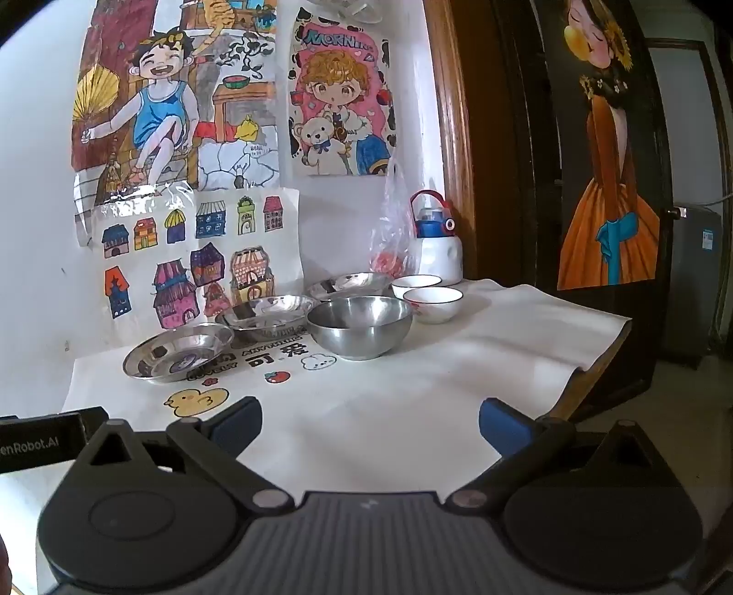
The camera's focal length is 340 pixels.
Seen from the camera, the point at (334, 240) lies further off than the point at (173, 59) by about 288mm.
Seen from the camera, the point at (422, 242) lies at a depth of 643mm.
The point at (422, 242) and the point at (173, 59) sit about 588mm from each other.
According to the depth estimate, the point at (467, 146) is 645mm from the camera.
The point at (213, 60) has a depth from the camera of 416mm.
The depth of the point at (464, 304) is 546mm.
